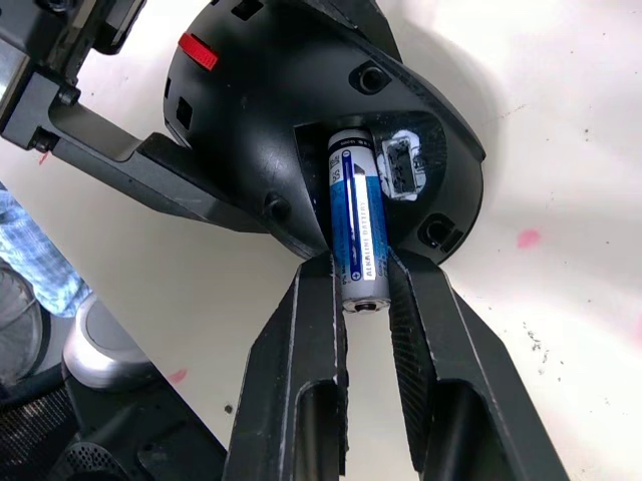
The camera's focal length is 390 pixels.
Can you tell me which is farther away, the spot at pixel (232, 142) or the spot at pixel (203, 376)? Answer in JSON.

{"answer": "spot at pixel (203, 376)"}

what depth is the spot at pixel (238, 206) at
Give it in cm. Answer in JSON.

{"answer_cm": 11.6}

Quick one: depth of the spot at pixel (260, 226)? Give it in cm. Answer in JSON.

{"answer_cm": 12.1}

